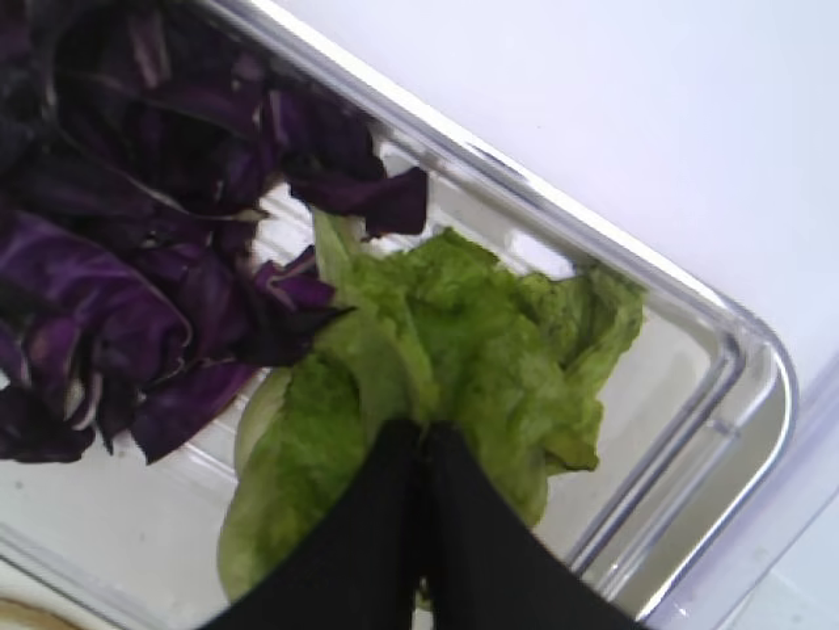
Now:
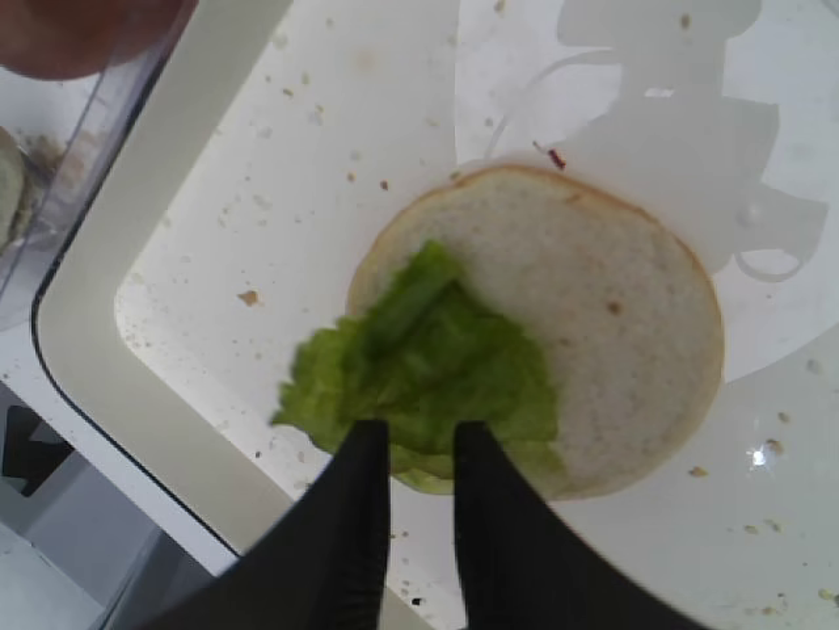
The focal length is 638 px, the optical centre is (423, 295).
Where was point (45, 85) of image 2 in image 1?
out of view
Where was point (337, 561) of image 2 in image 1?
on the gripper
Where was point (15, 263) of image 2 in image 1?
out of view
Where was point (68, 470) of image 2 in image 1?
out of view
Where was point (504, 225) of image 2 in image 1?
out of view
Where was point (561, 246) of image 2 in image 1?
out of view
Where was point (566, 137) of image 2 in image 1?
out of view
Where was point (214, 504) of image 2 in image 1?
out of view
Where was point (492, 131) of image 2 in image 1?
out of view
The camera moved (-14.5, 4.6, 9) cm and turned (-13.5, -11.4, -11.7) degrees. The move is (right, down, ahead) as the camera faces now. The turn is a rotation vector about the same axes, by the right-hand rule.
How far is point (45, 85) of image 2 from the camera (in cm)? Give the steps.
Same point in image 1: out of view, so can't triangulate
Depth ~ 19.7 cm
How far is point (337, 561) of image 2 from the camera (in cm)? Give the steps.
Same point in image 1: it moves with the camera, so can't triangulate
Depth ~ 7.4 cm
